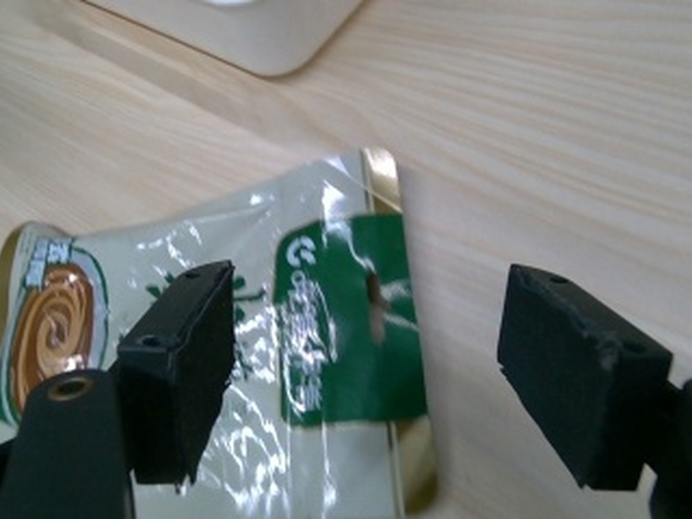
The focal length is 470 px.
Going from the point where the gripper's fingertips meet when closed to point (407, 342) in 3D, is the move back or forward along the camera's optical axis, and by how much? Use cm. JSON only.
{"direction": "forward", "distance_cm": 4.2}

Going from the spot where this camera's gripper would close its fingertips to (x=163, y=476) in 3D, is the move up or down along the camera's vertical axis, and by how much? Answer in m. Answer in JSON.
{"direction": "down", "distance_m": 0.024}

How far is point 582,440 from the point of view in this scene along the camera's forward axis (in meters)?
0.07

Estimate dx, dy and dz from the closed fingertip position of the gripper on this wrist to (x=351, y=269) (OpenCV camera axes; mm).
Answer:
(-1, -5, 53)

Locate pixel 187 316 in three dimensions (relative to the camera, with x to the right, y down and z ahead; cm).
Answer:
(-2.6, 0.9, 7.5)

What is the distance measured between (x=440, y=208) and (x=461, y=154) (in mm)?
27

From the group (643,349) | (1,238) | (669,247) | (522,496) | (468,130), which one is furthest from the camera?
(1,238)

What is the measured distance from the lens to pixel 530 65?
0.21 meters

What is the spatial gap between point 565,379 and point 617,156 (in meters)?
0.14

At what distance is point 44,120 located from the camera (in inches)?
9.96

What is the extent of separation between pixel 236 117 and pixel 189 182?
40 mm

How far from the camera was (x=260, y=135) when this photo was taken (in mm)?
219

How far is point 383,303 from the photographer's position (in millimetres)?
160

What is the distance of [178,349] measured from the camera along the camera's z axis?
0.07m

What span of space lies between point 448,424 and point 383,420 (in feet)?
0.07

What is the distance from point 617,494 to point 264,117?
0.645 ft

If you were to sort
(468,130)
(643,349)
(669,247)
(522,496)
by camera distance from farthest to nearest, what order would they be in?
(468,130)
(669,247)
(522,496)
(643,349)

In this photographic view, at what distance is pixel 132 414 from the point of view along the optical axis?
0.221 feet

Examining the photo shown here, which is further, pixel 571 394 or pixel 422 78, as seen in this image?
pixel 422 78

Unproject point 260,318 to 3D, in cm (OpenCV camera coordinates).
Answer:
(-3.1, 2.1, 16.7)

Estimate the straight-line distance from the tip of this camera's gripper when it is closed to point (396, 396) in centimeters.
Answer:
5.2

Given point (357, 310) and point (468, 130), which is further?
point (468, 130)

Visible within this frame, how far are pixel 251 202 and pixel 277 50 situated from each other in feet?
0.24

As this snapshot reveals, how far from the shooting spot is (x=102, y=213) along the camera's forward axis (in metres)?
0.22

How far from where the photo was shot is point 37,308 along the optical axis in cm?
17.4

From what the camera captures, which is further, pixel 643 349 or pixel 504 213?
pixel 504 213

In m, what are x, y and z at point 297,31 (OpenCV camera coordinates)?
(-0.022, -0.100, 0.205)
